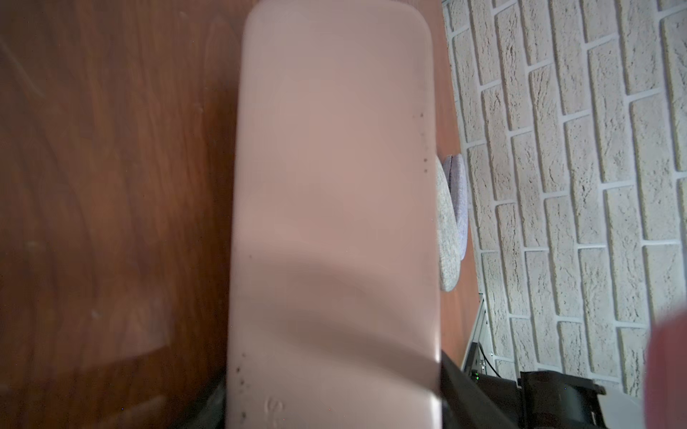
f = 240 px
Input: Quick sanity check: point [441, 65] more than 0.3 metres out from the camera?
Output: yep
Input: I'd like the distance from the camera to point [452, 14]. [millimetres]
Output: 585
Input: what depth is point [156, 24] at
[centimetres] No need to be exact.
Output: 8
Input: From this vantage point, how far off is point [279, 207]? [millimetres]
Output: 73
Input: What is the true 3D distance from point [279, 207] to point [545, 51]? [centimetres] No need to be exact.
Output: 70
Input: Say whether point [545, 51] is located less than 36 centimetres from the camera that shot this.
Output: nope
